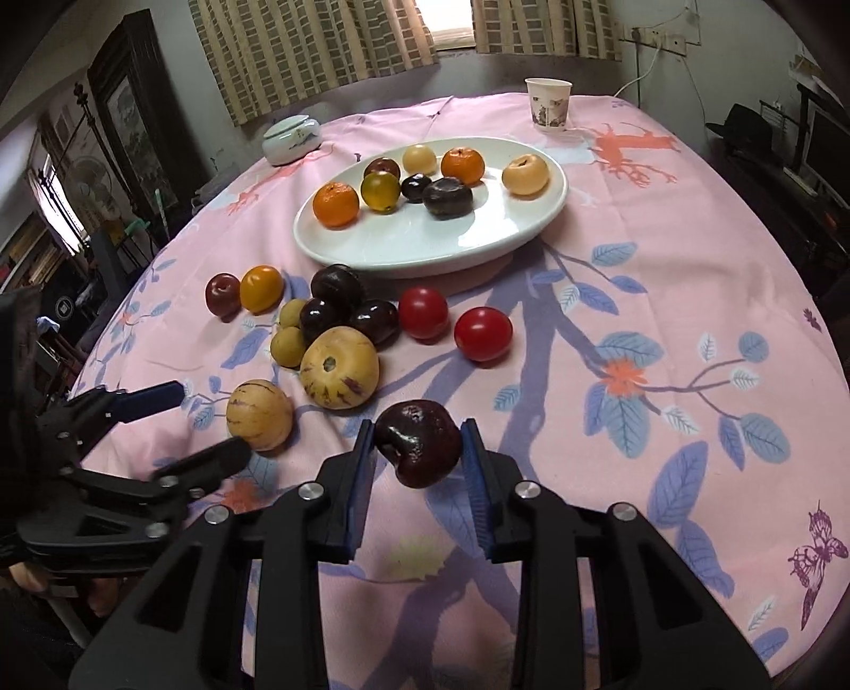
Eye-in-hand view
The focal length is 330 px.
Looking from the camera, should the label 'the red tomato at (482,331) is on the right of the pale orange round fruit at (334,202)' be rejected?
no

If the pale orange round fruit at (334,202) and the red tomato at (482,331) got mixed up and traded places, where would the red tomato at (482,331) sit relative to the pale orange round fruit at (334,202) afterward, right or left?
left

